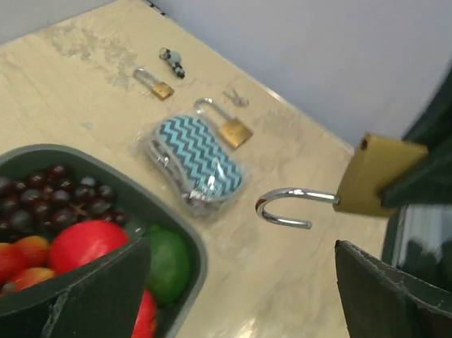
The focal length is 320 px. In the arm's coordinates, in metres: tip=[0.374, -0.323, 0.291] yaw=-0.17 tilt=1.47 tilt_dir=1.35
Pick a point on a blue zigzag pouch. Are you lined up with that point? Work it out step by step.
Blue zigzag pouch: pixel (183, 147)
Spot straight below the gripper: (148, 334)
Offset right in the picture: about -0.001 m
Offset up in the picture: about 0.244 m
Picture right, in the arm's axes = (cos(yaw), sin(yaw)) = (cos(-0.17), sin(-0.17)) = (0.986, -0.169)
Picture up, in the arm's axes = (-sin(yaw), cos(yaw)) = (0.169, 0.986)
Move = offset right * picture right + offset up * picture up = -0.001 * (0.986, -0.169) + 0.244 * (0.169, 0.986) = (0.040, 0.241) m
Target = tip + move = (0.374, -0.323) + (0.040, 0.241) = (0.414, -0.082) m
Distance to move = sqrt(0.040^2 + 0.241^2) = 0.244 m
Lined up (within 0.02 m)? 0.244 >= 0.02, so no
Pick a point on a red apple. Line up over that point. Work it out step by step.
Red apple: pixel (89, 239)
Spot straight below the gripper: (148, 334)
Offset right in the picture: about -0.075 m
Offset up in the picture: about 0.080 m
Picture right, in the arm's axes = (cos(yaw), sin(yaw)) = (cos(-0.17), sin(-0.17)) = (0.986, -0.169)
Picture up, in the arm's axes = (-sin(yaw), cos(yaw)) = (0.169, 0.986)
Move = offset right * picture right + offset up * picture up = -0.075 * (0.986, -0.169) + 0.080 * (0.169, 0.986) = (-0.060, 0.092) m
Target = tip + move = (0.374, -0.323) + (-0.060, 0.092) = (0.314, -0.231) m
Distance to move = sqrt((-0.060)^2 + 0.092^2) = 0.110 m
Lined up before the move (within 0.02 m)? 0.110 >= 0.02, so no
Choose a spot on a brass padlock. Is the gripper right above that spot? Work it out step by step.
Brass padlock: pixel (233, 131)
Spot straight below the gripper: (148, 334)
Offset right in the picture: about 0.085 m
Offset up in the picture: about 0.351 m
Picture right, in the arm's axes = (cos(yaw), sin(yaw)) = (cos(-0.17), sin(-0.17)) = (0.986, -0.169)
Picture up, in the arm's axes = (-sin(yaw), cos(yaw)) = (0.169, 0.986)
Move = offset right * picture right + offset up * picture up = 0.085 * (0.986, -0.169) + 0.351 * (0.169, 0.986) = (0.143, 0.332) m
Target = tip + move = (0.374, -0.323) + (0.143, 0.332) = (0.517, 0.009) m
Distance to move = sqrt(0.143^2 + 0.332^2) = 0.361 m
Lined up (within 0.02 m)? 0.361 >= 0.02, so no
